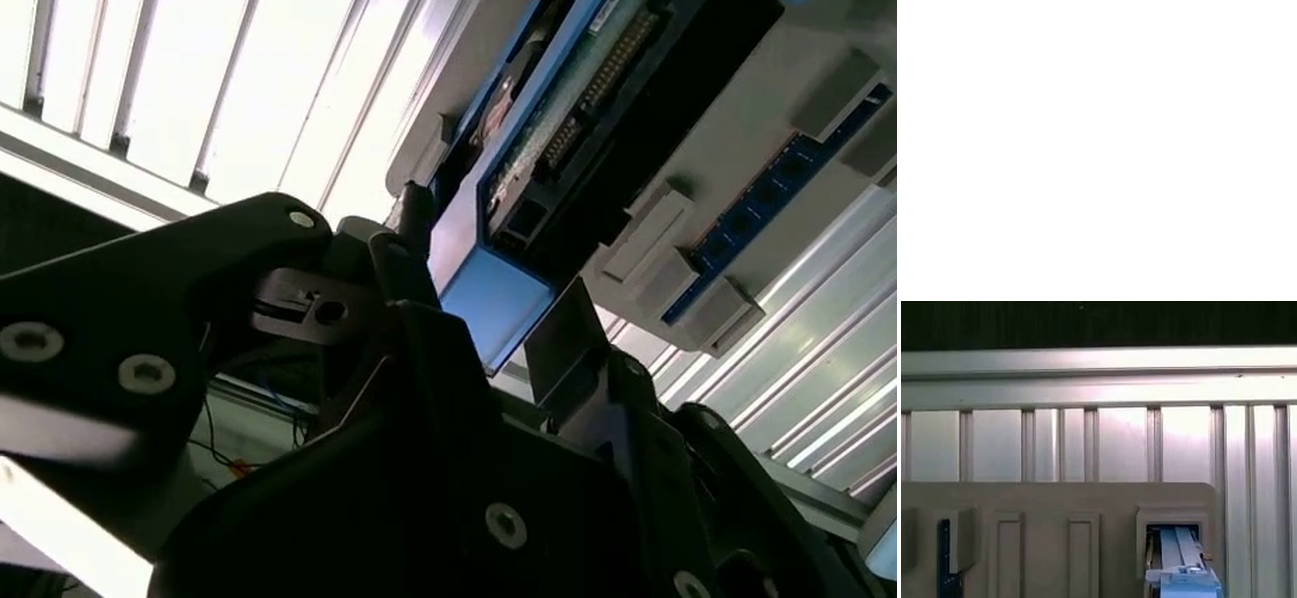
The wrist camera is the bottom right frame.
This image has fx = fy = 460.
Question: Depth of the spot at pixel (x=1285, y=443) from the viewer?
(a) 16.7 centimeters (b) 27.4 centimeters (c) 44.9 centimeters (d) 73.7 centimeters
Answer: b

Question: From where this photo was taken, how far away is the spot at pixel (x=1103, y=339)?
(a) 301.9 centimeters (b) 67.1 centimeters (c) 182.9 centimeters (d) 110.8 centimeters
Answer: d

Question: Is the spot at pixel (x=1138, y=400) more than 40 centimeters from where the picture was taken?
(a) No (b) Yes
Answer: a

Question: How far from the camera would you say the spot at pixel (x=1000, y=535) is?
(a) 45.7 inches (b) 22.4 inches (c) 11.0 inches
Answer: c

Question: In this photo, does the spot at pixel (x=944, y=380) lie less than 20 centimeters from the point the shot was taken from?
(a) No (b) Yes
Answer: a

